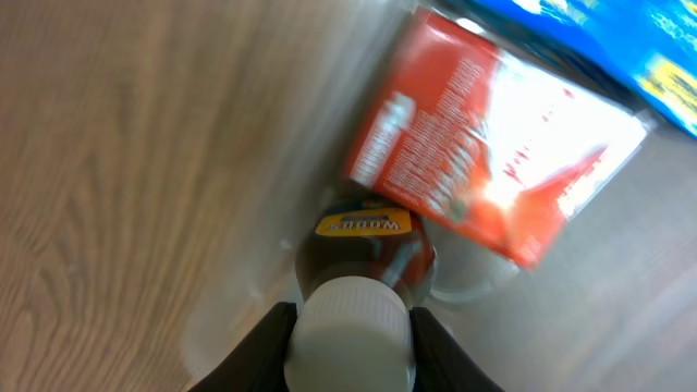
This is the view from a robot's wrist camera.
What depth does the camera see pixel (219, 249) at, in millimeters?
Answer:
207 mm.
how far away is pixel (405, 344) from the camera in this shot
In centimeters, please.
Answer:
It's 7.5 cm away.
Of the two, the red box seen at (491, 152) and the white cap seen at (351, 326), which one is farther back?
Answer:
The red box is further.
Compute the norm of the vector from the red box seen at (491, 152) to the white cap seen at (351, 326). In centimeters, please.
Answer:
roughly 9.2 cm
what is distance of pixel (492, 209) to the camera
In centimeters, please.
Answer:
Somewhere near 14.1 cm.
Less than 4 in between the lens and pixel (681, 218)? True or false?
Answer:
false
